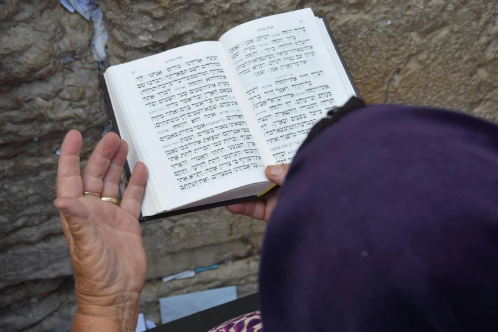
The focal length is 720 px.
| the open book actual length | 240 mm. |
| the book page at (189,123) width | 106 mm. |
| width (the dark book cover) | 241 mm. |
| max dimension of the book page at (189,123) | 151 mm. |
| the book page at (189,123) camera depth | 712 mm. |
